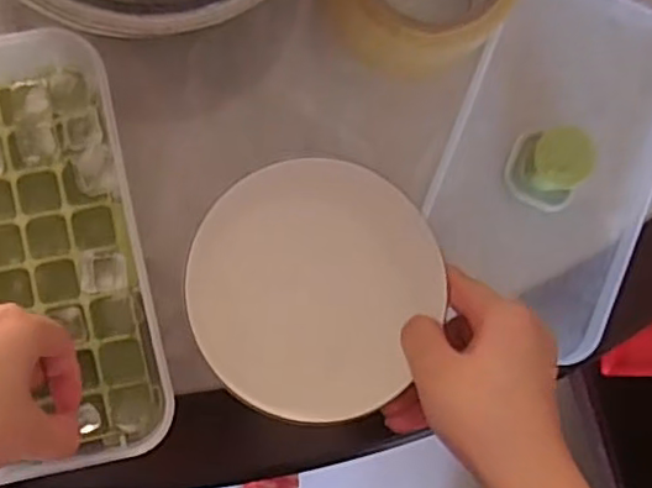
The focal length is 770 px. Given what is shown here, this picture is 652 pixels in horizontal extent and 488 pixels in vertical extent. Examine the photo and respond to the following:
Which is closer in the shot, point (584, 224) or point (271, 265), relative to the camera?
point (271, 265)

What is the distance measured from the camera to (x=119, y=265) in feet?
1.292

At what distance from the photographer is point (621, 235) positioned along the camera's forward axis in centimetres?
47.7

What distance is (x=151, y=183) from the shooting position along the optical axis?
43.7 centimetres

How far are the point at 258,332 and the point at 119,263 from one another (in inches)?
3.30

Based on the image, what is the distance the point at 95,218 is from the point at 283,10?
16.3 centimetres

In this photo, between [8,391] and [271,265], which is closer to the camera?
[8,391]

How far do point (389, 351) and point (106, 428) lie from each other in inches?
5.93

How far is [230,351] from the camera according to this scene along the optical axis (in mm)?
370

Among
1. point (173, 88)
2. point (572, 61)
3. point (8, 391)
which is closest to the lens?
point (8, 391)

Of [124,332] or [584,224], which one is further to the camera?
[584,224]

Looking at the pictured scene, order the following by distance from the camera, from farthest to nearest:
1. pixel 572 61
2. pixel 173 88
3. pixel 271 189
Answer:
1. pixel 572 61
2. pixel 173 88
3. pixel 271 189

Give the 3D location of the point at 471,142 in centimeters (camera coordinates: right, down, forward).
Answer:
(8.2, -5.7, 47.3)

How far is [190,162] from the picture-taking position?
0.446 metres

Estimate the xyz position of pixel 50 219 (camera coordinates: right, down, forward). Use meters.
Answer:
(-0.147, -0.013, 0.399)

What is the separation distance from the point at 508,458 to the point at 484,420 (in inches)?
0.72

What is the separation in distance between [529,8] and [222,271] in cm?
24.2

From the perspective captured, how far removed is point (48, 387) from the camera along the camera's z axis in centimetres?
35.9

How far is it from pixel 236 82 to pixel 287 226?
11.7cm

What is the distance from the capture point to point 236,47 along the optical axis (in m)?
0.456

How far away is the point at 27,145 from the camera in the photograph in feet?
1.294

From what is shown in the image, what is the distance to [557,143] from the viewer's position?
0.453m

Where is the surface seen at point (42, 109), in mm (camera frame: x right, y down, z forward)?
(-149, -70, 400)
